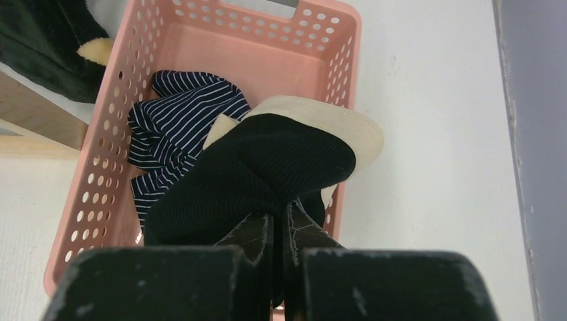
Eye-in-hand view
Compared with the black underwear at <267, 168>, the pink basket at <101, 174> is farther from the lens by 10.8 centimetres.
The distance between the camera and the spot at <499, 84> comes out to 40.5 centimetres.
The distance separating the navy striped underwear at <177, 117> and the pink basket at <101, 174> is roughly 7.8 centimetres.
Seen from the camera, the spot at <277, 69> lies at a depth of 34.5 centimetres.
